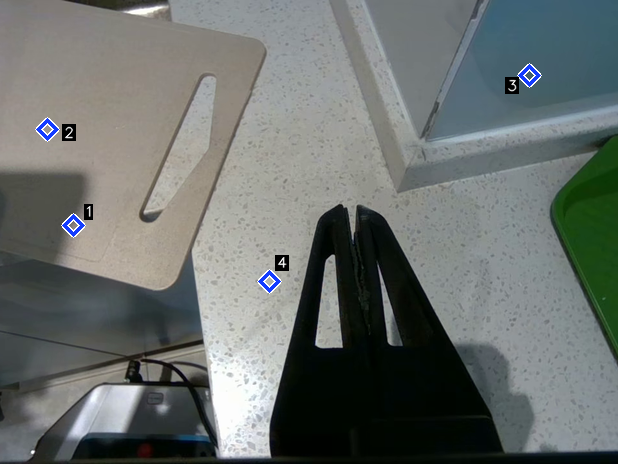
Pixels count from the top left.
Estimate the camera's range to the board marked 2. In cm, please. 34.8
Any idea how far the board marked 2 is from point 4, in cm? 23.0
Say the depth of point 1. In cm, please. 31.6
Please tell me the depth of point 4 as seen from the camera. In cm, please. 29.5
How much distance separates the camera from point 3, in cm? 23.6
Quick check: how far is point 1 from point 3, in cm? 32.6
